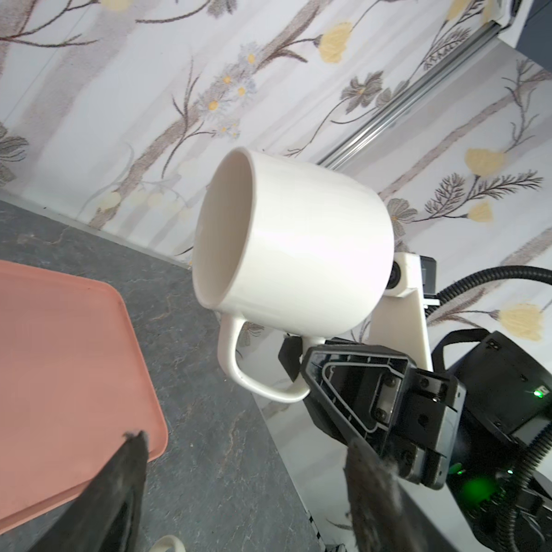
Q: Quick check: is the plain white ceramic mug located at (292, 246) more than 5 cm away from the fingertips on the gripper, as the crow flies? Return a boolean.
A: true
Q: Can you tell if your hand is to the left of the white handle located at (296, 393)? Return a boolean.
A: true
